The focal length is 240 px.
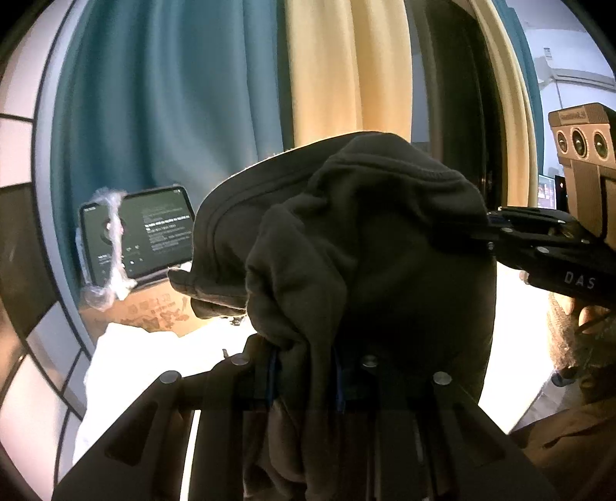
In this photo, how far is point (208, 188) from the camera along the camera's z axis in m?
0.447

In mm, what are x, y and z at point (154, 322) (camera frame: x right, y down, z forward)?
(-254, 112, 325)

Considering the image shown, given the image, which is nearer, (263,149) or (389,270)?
(389,270)

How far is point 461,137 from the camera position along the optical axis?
0.950 metres

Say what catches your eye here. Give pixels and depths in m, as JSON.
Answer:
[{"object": "dark grey garment", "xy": [366, 250], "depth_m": 0.108}, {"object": "curtains", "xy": [185, 96], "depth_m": 0.345}]

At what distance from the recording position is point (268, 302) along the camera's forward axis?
92 millimetres

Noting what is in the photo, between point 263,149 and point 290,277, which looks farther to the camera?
point 263,149

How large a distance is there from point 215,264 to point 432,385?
114 mm

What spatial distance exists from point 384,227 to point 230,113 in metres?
0.423

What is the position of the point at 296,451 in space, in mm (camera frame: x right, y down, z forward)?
(-4, 79, 71)

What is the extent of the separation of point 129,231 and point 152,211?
0.206ft

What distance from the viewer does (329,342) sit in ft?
0.276

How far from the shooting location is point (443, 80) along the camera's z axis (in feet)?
2.798

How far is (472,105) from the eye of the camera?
32.82 inches

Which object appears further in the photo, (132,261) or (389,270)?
(132,261)

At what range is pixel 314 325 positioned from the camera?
84mm

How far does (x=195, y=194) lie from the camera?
440mm

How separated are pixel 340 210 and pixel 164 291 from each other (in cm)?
34.7
